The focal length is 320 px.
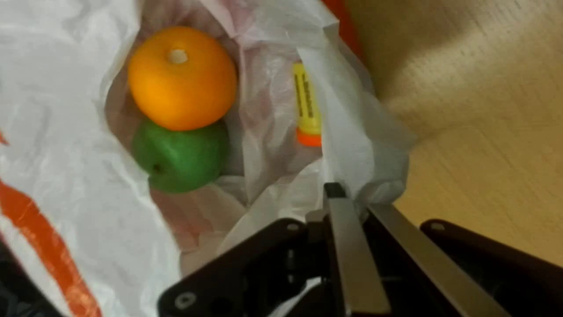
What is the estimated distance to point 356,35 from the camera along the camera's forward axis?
21.9 cm

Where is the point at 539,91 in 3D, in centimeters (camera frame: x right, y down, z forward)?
(16.3, -4.4, 20.6)

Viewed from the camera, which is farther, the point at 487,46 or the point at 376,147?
the point at 487,46

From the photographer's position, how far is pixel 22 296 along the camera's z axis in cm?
208.7

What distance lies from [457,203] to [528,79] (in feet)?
0.367

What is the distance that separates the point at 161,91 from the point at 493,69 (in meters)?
0.215

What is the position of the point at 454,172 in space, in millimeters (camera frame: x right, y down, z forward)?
(137, 10, 258)

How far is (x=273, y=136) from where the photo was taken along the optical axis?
26.2cm

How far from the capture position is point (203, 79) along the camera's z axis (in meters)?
0.217

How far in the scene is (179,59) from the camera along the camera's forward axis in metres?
0.212

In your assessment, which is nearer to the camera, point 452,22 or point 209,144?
point 452,22

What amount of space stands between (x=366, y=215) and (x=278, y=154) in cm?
13.8

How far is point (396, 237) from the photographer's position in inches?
4.33

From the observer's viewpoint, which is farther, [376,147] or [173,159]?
[173,159]

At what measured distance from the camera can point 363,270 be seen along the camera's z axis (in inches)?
3.47

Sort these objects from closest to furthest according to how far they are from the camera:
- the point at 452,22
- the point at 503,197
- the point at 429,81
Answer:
the point at 452,22 < the point at 429,81 < the point at 503,197

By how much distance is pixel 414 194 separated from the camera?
0.926 ft

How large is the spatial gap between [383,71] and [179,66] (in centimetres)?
14.1

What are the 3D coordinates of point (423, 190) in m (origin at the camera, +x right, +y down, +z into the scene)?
(0.120, 0.026, 0.276)

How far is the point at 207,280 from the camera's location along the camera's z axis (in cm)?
8.7

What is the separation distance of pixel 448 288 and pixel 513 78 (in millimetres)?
185

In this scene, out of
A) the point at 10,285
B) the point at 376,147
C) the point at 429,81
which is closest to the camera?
the point at 376,147

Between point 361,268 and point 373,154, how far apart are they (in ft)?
0.189
